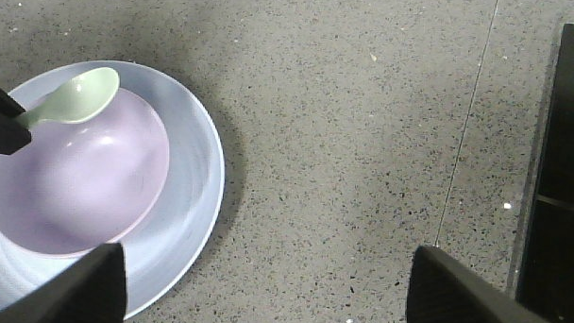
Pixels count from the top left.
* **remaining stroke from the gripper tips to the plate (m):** 0.217
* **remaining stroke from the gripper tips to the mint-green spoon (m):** 0.211
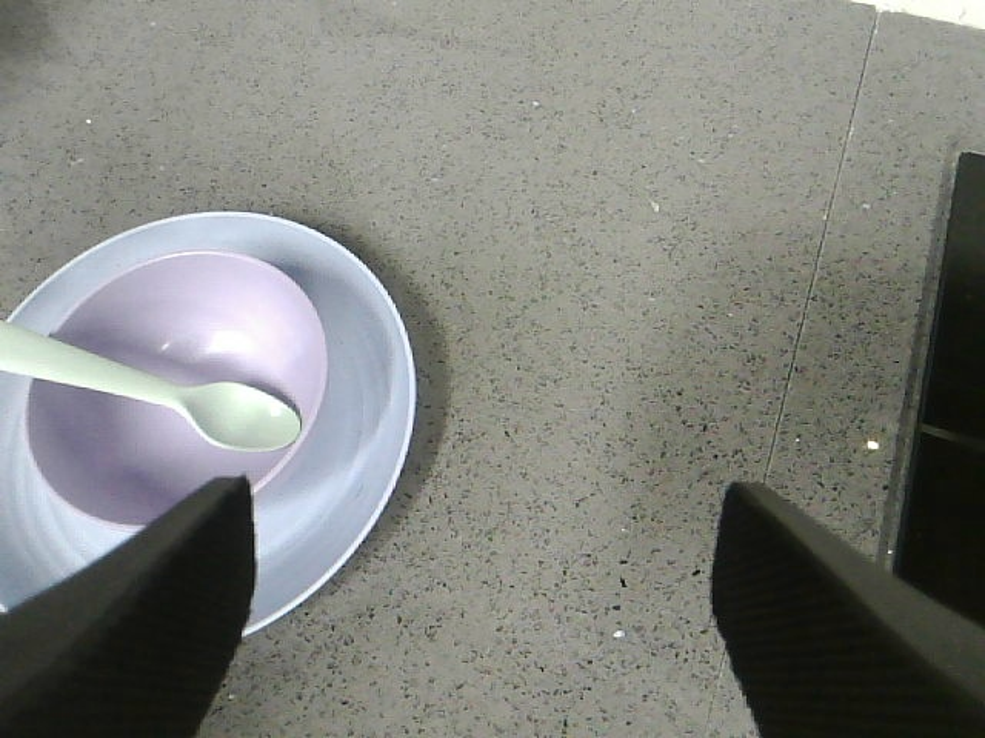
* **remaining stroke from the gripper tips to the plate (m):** 0.213
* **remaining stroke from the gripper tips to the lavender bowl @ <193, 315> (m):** 0.280
